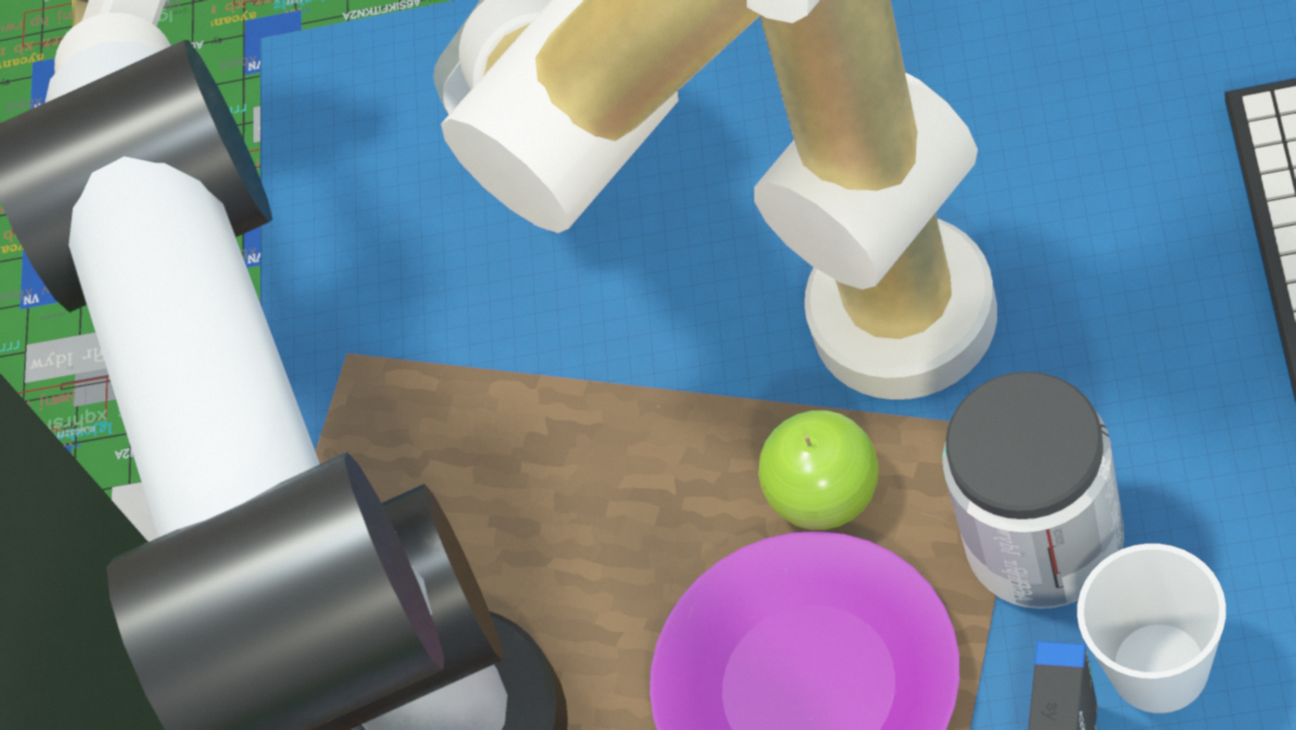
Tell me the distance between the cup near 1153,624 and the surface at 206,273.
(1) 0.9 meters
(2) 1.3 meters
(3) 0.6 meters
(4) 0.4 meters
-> 3
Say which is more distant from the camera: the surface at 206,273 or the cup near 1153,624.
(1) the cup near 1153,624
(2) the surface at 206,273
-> 1
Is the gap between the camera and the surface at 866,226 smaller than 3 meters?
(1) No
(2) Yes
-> 2
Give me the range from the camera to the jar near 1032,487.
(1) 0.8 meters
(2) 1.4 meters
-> 2
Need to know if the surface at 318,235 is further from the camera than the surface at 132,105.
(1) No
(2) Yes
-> 2
